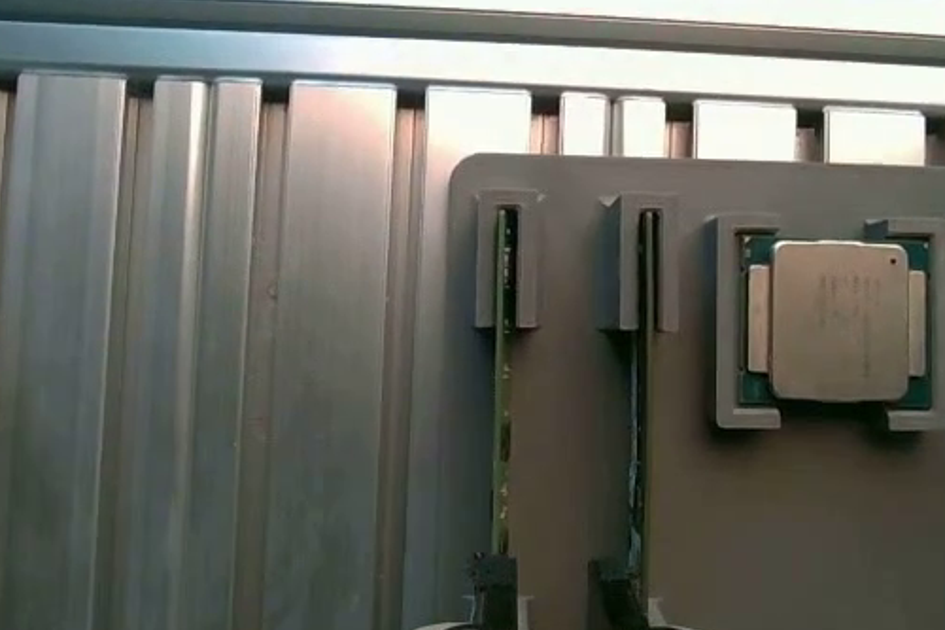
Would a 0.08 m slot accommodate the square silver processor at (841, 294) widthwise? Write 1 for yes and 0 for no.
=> 1
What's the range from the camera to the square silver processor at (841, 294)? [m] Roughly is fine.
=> about 0.20 m
